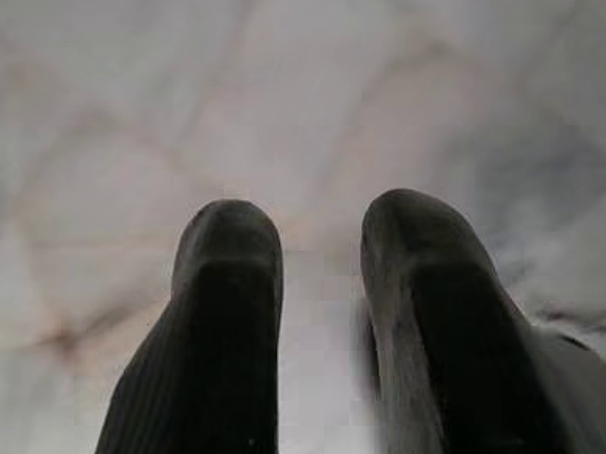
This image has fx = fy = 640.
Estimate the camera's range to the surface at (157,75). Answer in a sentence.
From the viewpoint of this photo, the surface at (157,75) is 66.1 cm away.
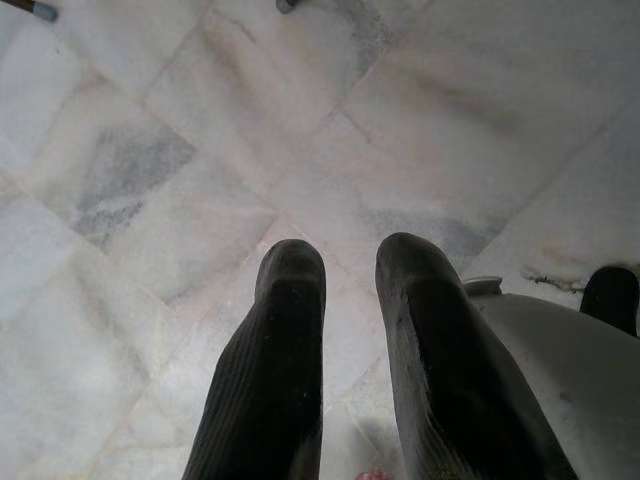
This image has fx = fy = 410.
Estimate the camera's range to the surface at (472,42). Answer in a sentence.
From the viewpoint of this photo, the surface at (472,42) is 63.0 cm away.
